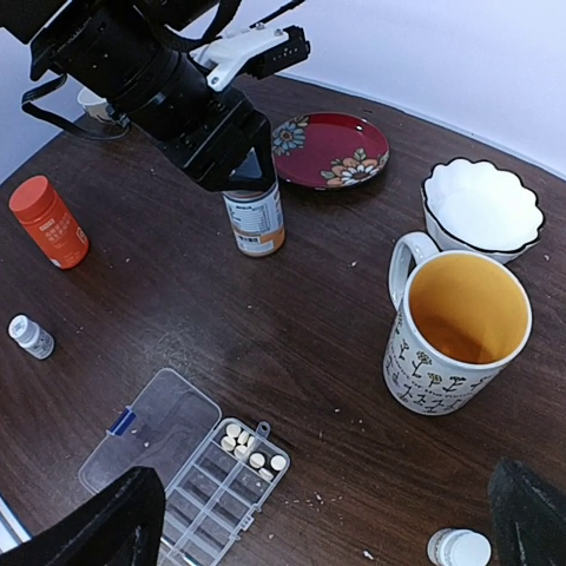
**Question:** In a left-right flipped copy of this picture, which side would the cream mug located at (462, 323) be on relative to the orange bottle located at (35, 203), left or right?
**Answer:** left

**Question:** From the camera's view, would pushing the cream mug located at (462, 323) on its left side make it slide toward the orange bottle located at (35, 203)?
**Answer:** no

